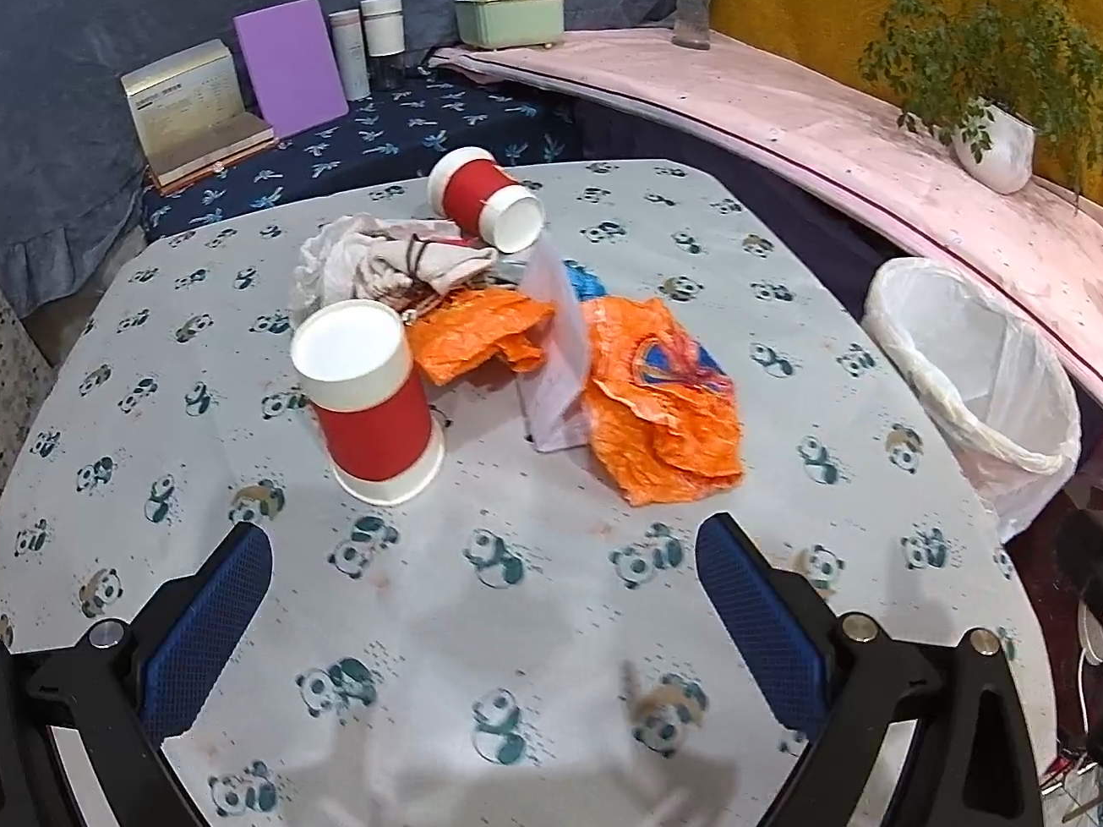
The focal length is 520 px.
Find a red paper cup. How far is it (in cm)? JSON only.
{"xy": [352, 355], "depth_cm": 21.4}
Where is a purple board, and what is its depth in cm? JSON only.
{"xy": [287, 50], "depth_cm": 72.3}
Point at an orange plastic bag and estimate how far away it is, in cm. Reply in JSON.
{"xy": [657, 401], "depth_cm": 23.9}
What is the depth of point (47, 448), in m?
0.294
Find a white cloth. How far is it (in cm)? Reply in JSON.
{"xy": [357, 255], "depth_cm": 30.8}
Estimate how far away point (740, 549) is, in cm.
9.0
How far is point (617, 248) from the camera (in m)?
0.407
